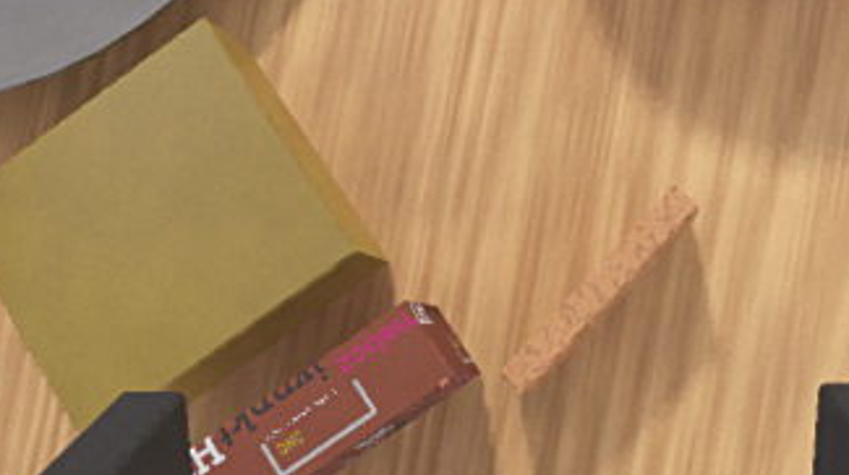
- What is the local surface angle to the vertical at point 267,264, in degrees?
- approximately 90°
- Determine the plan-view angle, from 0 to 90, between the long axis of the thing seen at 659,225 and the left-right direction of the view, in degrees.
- approximately 46°
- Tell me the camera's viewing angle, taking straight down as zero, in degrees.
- approximately 14°
